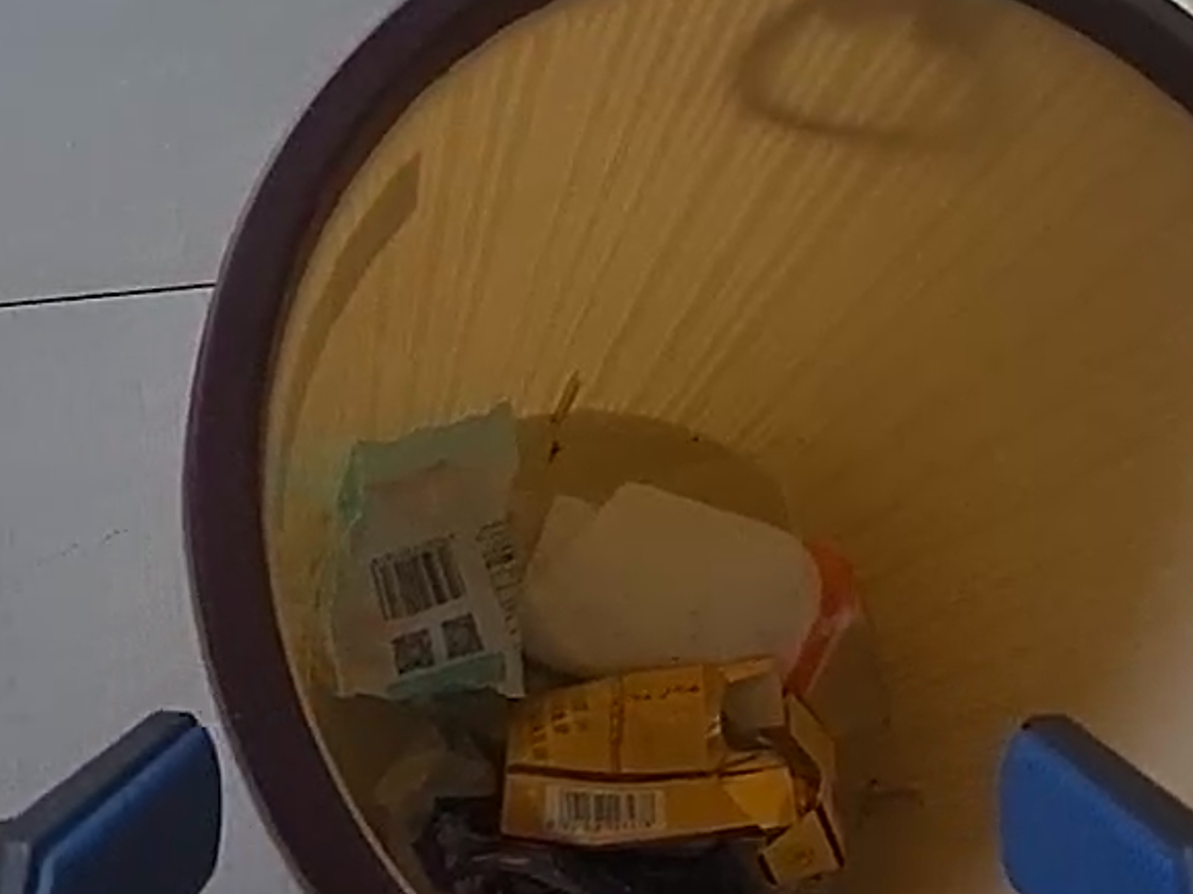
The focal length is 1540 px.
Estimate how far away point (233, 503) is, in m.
0.229
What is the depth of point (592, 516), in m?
0.493
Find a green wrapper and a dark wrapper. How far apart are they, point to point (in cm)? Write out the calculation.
Green wrapper: at (423, 573), depth ≈ 42.1 cm
Dark wrapper: at (592, 890), depth ≈ 40.8 cm
Gap in the image plane ≈ 9.9 cm
Depth gap = 42.1 - 40.8 = 1.3 cm
Distance = √(gap in the image plane² + depth gap²) = √(9.9² + 1.3²) = 10.0 cm
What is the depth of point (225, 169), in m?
0.526
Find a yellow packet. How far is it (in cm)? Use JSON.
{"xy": [648, 748], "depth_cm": 42.6}
